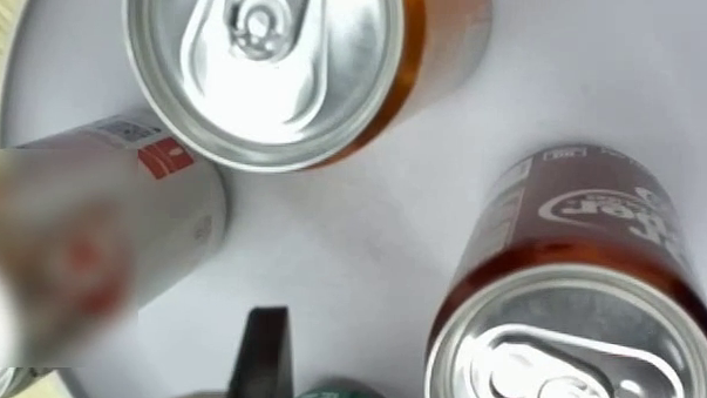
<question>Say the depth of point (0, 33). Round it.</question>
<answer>roughly 30 centimeters</answer>
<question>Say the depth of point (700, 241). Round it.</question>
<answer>roughly 24 centimeters</answer>
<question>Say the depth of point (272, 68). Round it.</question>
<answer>roughly 16 centimeters</answer>
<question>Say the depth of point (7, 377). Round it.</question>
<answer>roughly 19 centimeters</answer>
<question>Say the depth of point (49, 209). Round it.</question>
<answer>roughly 21 centimeters</answer>
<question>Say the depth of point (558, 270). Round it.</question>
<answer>roughly 15 centimeters</answer>
